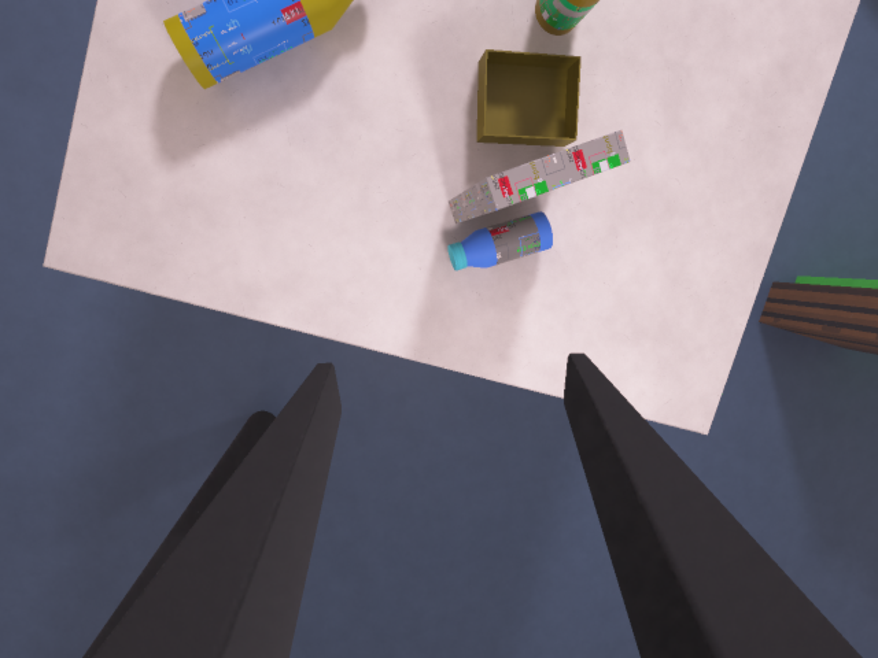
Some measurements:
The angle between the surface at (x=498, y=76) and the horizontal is 0°.
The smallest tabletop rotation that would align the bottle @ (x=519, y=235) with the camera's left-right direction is 16°.
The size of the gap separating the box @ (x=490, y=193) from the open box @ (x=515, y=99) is 2.4 centimetres.
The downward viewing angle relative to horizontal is 78°.
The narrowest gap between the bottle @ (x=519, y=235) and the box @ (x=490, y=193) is 1.4 centimetres.
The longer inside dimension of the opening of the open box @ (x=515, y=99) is 10.1 centimetres.
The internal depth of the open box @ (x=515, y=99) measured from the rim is 3.3 centimetres.
